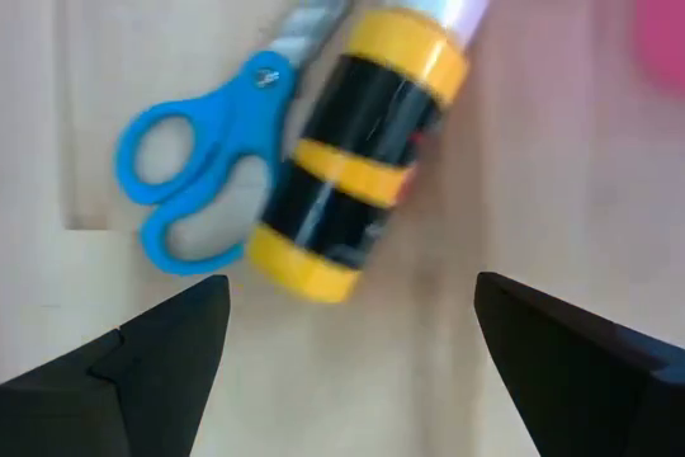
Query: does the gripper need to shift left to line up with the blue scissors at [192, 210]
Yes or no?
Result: yes
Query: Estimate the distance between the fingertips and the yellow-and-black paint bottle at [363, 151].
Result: 0.037 metres
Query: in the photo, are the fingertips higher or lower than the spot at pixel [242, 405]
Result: higher
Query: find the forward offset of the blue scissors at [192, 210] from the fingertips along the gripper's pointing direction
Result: 0.037 metres
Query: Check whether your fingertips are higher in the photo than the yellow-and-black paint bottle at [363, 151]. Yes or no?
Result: no
